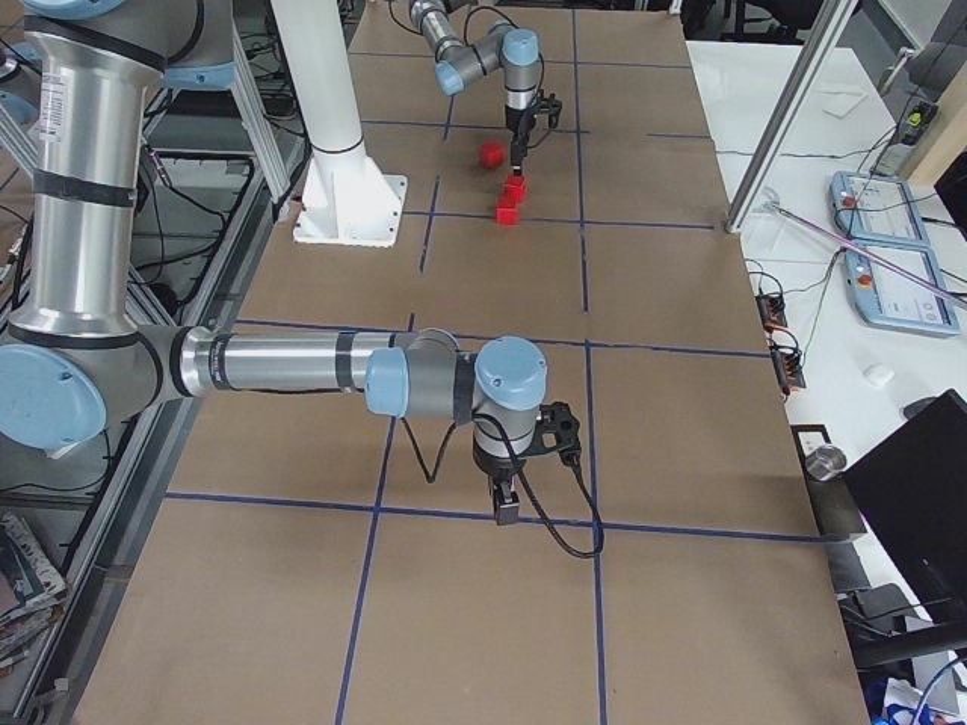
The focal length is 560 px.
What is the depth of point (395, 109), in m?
1.769
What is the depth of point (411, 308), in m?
1.299
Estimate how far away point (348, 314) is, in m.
1.286
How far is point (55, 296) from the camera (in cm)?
56.9
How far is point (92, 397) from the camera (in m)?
0.575
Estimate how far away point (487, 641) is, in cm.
89.7
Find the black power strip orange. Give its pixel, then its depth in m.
(771, 307), 1.387 m
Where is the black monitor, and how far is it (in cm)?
(908, 490), 86.1 cm
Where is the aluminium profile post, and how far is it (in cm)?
(828, 23), 102.1 cm
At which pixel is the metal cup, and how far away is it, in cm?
(822, 464), 108.5 cm
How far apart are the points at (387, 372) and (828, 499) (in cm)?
93.8
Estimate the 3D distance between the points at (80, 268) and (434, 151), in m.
1.201
